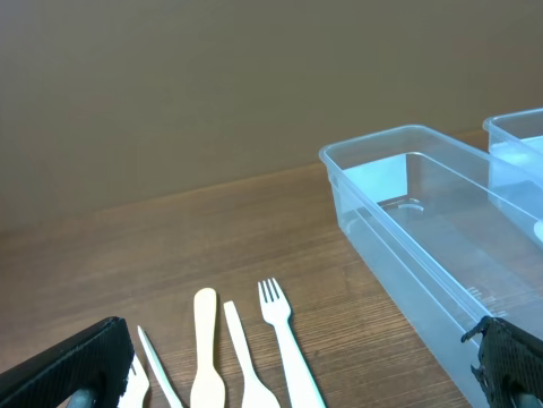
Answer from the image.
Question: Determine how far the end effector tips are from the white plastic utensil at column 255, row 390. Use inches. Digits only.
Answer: 8.5

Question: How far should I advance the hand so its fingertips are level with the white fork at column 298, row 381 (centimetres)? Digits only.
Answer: 12.1

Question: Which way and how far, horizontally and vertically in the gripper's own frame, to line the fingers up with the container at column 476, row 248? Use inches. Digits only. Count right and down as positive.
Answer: (6.9, 5.3)

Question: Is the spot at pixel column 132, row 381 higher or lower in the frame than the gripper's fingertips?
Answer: lower

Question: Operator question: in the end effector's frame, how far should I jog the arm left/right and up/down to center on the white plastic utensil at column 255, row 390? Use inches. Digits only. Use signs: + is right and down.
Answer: (-1.5, 7.0)

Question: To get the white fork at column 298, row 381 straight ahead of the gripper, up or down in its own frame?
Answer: down

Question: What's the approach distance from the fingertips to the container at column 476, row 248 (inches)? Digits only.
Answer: 9.9

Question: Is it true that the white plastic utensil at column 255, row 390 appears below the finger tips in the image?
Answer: yes

